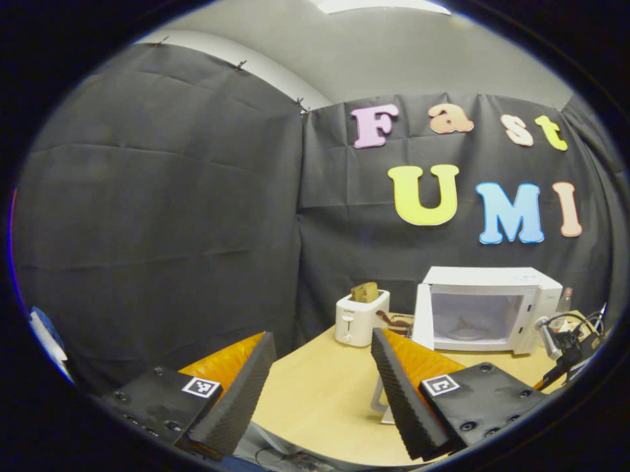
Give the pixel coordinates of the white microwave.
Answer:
[483,309]

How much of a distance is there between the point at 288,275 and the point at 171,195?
2.271 ft

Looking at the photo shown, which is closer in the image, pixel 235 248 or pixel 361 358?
pixel 361 358

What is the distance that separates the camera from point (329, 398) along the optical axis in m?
0.337

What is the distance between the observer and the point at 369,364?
48.3 centimetres

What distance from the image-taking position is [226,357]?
0.307ft

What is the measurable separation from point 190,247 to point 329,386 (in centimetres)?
65.5

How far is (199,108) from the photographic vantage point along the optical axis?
637 millimetres

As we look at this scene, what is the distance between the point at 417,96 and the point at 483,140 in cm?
55.6

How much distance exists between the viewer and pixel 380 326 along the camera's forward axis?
0.631 metres

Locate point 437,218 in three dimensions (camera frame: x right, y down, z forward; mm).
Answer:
(567, -95, 852)

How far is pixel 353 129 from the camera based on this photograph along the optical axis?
111.4cm

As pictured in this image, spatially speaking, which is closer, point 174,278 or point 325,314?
point 174,278

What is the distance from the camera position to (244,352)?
4.07 inches

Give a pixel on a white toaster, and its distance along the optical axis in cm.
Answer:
(360, 318), 57.4 cm

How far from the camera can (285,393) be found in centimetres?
35.5

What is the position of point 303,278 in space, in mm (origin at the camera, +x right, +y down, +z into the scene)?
(-66, 274, 1154)

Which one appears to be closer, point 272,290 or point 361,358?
point 361,358

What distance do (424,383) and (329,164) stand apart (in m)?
1.215
